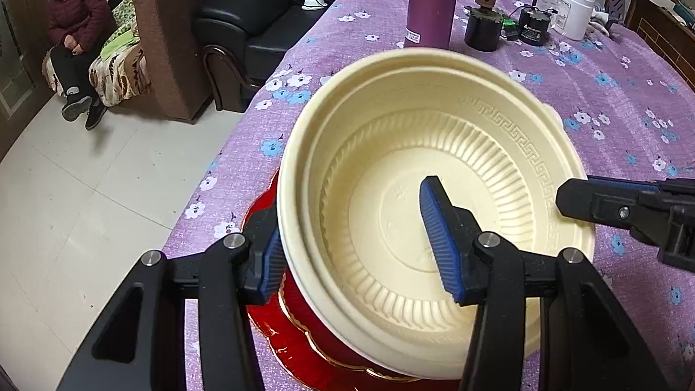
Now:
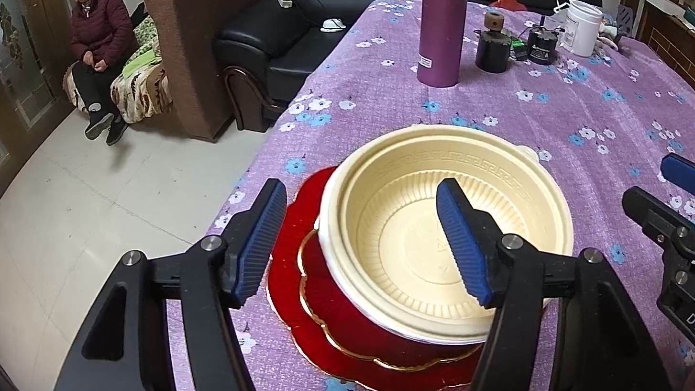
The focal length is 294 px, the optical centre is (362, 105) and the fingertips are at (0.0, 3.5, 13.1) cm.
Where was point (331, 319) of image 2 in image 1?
[313, 324]
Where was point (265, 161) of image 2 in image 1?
[238, 142]
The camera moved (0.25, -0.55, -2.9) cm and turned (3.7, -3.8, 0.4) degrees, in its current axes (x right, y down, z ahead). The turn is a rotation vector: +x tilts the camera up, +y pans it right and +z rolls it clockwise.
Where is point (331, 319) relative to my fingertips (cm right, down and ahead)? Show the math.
In image 1: (313, 324)
Lens distortion: large, but it mostly cancels out here
Corrected for the turn = (313, 324) rotated by (-3.7, 3.8, -0.4) degrees = (332, 353)
Shift in y = 353 − 319 = 34 px
Pixels from centre = 353 − 105 = 248 px
Depth = (focal length × move down − pixels from centre × move ahead) ÷ shift = (294 × (-0.55) − 248 × (-2.9)) ÷ 34 = (-161.7 − (-719.2)) ÷ 34 = 557.5 ÷ 34 = 16.4 cm
Right of the camera ≈ -2.1 cm
Down from the camera ≈ 14.9 cm
Offset = (right, down, depth) − fingertips = (-2.1, 14.9, 16.4) − (0.0, 3.5, 13.1) = (-2.1, 11.4, 3.3) cm
Between the fingers? no
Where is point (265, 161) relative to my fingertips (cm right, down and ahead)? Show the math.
In image 1: (238, 142)
Lens distortion: small
Corrected for the turn = (238, 142) rotated by (-3.7, 3.8, -0.4) degrees = (260, 161)
Shift in x = 260 − 265 = -5 px, too small to triangulate
Depth ≈ 30.6 cm
Right of the camera ≈ -10.6 cm
Down from the camera ≈ 6.0 cm
Offset = (right, down, depth) − fingertips = (-10.6, 6.0, 30.6) − (0.0, 3.5, 13.1) = (-10.6, 2.5, 17.5) cm
Between the fingers? no
